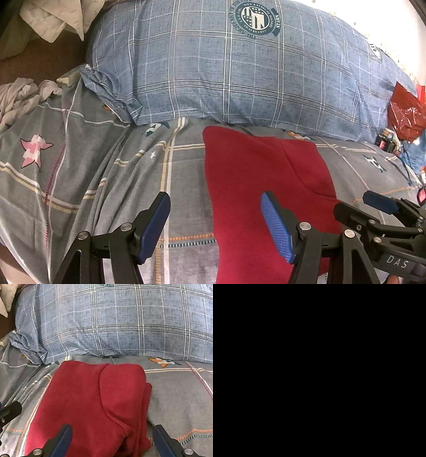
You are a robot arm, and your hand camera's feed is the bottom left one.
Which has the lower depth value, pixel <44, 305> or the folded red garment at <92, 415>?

the folded red garment at <92, 415>

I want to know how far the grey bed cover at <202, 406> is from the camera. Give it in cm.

19.4 cm

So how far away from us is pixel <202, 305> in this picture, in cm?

29.9 cm

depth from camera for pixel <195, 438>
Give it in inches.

5.8 in

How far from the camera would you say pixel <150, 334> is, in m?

0.393 m

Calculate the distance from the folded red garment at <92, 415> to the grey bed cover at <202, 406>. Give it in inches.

8.4 in

